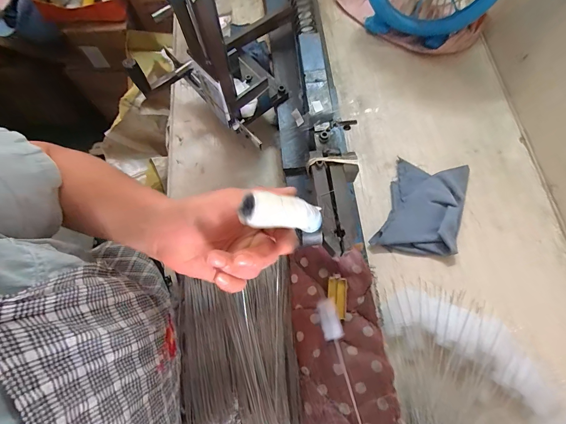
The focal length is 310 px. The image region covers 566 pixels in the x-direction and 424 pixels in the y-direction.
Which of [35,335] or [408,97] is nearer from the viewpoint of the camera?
[35,335]

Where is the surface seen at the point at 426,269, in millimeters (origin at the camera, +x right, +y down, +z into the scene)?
(211, 84, 452)

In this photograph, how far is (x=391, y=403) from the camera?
0.343m

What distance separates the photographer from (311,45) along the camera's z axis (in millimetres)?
396

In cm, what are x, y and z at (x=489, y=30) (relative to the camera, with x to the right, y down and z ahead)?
(37.6, -33.2, 56.5)

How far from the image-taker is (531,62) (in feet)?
1.679

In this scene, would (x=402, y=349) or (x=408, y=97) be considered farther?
(x=408, y=97)

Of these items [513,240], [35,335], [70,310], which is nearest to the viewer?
[35,335]

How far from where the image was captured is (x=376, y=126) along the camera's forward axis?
0.535m

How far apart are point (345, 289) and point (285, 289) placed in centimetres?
8.0

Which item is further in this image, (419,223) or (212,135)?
(212,135)

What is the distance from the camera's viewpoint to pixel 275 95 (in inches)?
19.23

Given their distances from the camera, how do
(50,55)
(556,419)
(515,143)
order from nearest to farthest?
(556,419) → (515,143) → (50,55)

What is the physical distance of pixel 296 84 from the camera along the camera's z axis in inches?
20.24

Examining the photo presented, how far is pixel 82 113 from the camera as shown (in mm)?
1342

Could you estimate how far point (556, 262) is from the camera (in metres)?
0.452

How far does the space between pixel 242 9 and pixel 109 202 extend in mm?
594

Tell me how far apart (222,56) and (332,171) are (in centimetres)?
19.2

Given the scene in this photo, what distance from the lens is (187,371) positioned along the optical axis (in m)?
0.403

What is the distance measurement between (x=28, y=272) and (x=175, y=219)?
0.334ft

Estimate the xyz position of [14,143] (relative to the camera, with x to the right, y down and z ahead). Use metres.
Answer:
(-0.236, -0.060, 0.265)

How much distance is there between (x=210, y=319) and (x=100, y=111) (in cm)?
130.2

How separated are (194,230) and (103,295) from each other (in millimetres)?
95
